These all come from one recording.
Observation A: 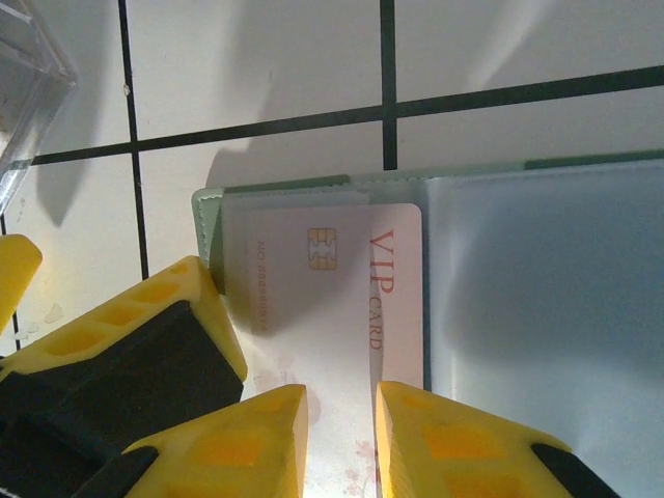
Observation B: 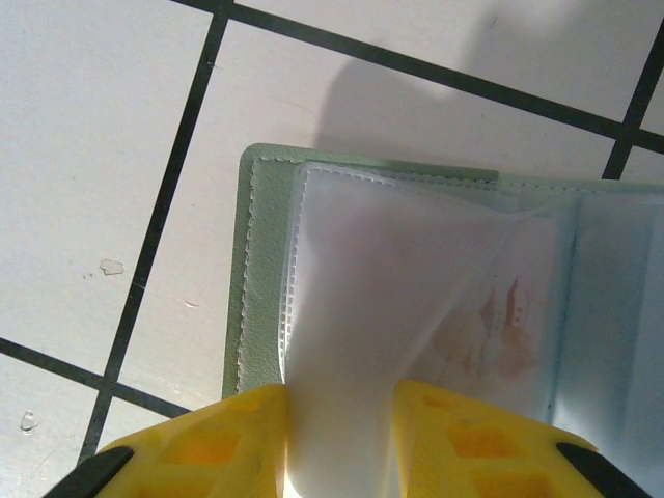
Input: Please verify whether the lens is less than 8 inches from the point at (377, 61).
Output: Yes.
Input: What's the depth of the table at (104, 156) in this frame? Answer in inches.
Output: 4.1 inches.
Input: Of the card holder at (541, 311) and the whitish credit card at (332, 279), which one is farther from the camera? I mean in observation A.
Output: The whitish credit card.
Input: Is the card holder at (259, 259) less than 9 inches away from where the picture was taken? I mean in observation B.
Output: Yes.
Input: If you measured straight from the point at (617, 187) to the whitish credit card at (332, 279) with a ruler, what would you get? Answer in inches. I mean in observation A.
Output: 2.7 inches.
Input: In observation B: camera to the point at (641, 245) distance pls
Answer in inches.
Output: 3.5 inches.
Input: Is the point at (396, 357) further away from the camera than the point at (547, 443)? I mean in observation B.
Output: Yes.
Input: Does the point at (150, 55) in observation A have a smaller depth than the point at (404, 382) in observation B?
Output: No.
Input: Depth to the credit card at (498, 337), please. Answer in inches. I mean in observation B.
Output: 3.7 inches.
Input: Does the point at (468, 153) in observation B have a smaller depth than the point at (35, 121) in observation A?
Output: Yes.
